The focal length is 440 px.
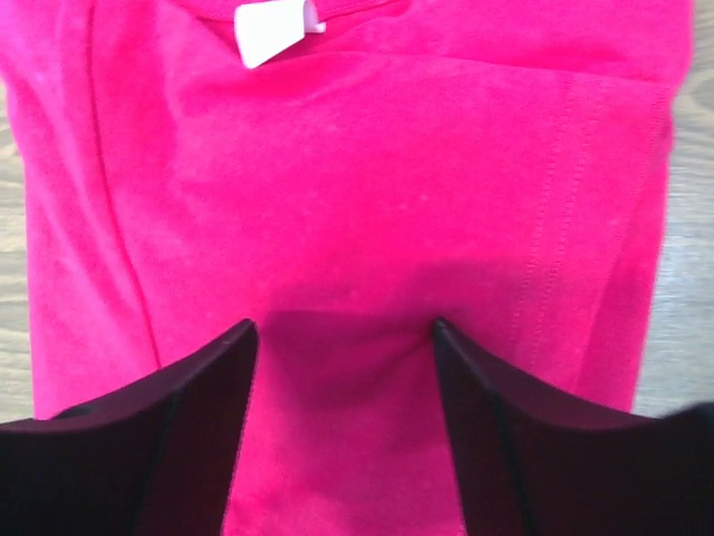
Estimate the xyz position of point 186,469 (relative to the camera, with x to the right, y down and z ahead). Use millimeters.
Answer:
(-36, 42, 91)

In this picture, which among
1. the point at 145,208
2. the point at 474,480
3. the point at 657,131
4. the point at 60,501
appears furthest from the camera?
the point at 145,208

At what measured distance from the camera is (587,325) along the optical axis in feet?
0.458

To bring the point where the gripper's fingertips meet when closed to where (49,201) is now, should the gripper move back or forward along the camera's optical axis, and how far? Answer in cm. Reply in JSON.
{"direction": "forward", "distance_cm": 2.1}

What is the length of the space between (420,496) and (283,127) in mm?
139

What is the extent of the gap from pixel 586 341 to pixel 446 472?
0.066 meters

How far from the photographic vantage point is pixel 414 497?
0.157 metres

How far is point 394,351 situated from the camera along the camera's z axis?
15.4 cm

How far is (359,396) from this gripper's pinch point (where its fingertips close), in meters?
0.028

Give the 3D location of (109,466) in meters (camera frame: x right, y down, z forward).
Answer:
(-0.037, 0.029, 0.064)

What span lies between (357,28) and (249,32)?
36mm

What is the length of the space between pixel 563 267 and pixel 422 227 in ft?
0.153

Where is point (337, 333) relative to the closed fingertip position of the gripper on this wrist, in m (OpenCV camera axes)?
(-0.002, 0.002, 0.005)

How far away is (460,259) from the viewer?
0.472 ft

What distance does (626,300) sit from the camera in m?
0.137

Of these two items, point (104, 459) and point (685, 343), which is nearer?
point (104, 459)

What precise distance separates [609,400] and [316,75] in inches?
5.68

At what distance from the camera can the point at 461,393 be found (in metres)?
0.110

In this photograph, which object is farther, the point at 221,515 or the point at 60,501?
the point at 221,515

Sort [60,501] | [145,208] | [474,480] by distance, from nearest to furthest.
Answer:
[60,501], [474,480], [145,208]

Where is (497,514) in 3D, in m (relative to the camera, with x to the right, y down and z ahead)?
(0.026, 0.046, 0.082)

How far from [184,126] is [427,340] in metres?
0.114

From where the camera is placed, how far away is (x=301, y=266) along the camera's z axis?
0.495 feet

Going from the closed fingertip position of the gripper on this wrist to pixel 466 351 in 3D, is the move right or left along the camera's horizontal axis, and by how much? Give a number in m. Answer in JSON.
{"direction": "right", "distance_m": 0.033}

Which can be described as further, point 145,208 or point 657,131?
point 145,208

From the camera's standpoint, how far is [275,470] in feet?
0.548

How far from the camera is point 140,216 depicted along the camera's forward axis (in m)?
0.163
